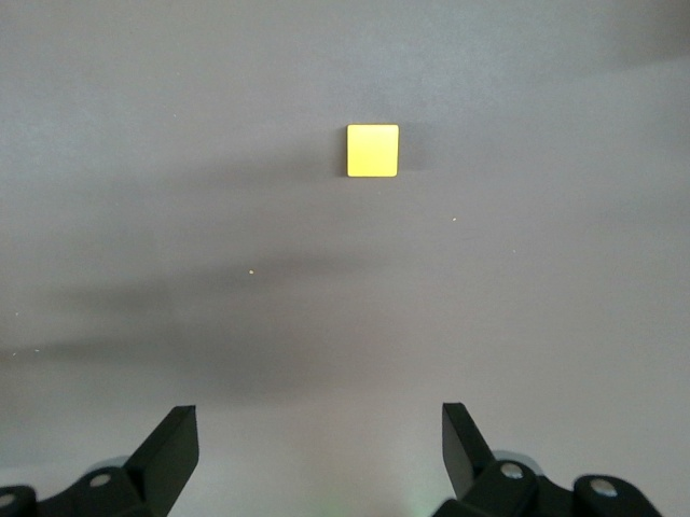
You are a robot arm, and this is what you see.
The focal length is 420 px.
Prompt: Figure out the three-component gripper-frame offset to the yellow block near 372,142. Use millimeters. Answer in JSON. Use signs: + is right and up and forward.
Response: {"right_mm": 37, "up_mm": 145, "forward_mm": 259}

